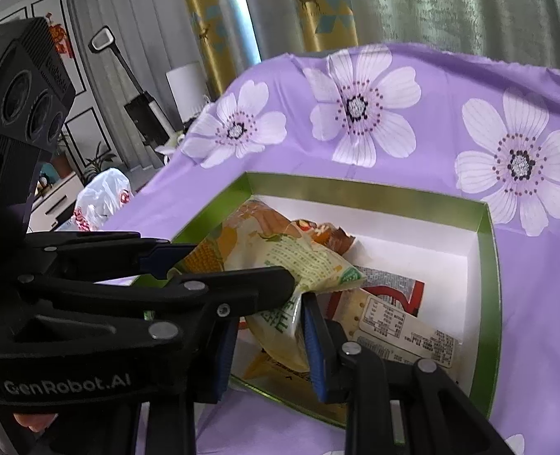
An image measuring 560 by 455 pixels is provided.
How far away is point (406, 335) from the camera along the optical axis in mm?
148

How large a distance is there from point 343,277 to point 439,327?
0.14 m

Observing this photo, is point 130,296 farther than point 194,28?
No

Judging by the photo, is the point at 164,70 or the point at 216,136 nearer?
the point at 216,136

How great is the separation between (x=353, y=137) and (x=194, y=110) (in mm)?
871

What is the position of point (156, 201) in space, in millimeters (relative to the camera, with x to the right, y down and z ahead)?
(-239, -51, 449)

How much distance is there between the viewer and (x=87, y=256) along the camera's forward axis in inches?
3.72

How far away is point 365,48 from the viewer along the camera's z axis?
358 mm

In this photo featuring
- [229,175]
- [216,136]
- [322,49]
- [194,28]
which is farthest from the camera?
[194,28]

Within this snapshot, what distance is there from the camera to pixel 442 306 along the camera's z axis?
7.43 inches

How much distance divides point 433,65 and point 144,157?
86.43 inches

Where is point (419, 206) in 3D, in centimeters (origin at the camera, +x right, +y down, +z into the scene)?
(13.4, -2.1, 21.6)

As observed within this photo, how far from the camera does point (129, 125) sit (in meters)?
1.73

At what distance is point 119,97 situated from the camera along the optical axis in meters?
1.55

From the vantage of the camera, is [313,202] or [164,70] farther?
[164,70]

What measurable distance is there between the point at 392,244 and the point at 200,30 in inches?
48.14

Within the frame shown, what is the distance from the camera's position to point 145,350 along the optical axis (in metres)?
0.04

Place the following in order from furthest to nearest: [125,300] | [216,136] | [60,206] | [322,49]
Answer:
[60,206]
[322,49]
[216,136]
[125,300]

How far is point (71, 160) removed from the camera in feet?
5.39

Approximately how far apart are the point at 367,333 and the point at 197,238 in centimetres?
19.0

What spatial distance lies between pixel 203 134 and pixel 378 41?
650 mm

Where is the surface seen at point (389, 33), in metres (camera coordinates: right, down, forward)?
(0.354, -0.622, 0.579)

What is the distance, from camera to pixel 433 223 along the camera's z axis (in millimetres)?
218
